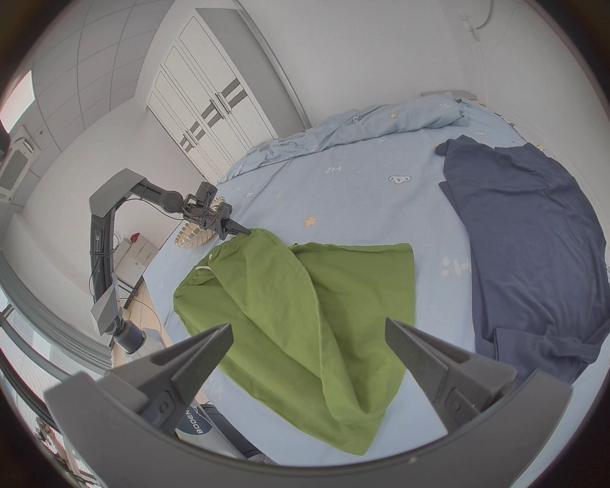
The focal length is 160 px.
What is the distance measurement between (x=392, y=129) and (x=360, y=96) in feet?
3.595

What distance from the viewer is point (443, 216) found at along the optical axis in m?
0.237

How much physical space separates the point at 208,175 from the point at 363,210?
251.2 centimetres

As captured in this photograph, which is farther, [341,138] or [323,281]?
[341,138]

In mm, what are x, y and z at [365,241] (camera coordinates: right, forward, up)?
(108, 282, 5)

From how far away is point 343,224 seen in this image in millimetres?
333

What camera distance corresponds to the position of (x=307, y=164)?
2.094 ft

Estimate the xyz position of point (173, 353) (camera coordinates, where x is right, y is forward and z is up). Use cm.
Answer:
(-5.1, 4.7, -4.3)

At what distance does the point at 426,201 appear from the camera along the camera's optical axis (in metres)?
0.272

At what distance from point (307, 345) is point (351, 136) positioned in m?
0.731

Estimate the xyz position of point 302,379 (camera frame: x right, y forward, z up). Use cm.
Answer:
(-0.3, 16.8, -16.5)

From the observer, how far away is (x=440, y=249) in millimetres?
207

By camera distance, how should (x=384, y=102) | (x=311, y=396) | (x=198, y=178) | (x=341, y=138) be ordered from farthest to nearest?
1. (x=198, y=178)
2. (x=384, y=102)
3. (x=341, y=138)
4. (x=311, y=396)

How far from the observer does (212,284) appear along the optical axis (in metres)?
0.361

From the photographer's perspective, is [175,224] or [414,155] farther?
[175,224]

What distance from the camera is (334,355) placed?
0.149 m

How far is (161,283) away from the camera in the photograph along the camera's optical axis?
0.587 metres

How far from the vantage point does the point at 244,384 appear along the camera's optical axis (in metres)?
0.189

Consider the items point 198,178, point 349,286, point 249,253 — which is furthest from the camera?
point 198,178

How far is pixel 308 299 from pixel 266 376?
0.116m

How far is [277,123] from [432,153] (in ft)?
4.487

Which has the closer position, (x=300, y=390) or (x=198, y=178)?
(x=300, y=390)

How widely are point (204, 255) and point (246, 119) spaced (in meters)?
1.363
